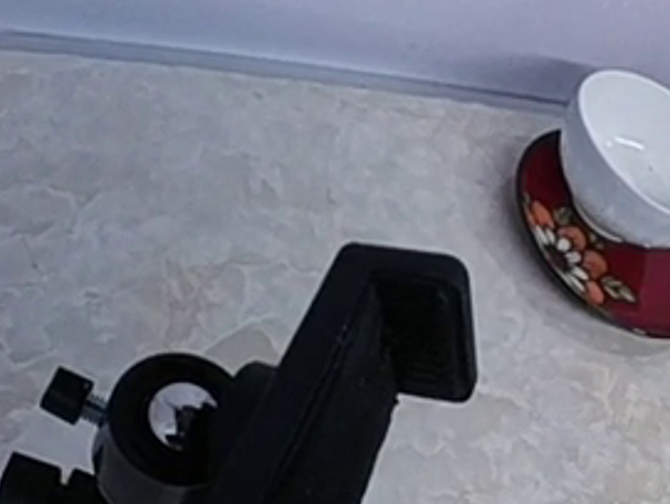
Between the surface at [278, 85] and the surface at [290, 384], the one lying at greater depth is the surface at [278, 85].
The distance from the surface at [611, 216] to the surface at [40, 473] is 0.38 meters.
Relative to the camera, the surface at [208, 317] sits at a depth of 0.41 meters.
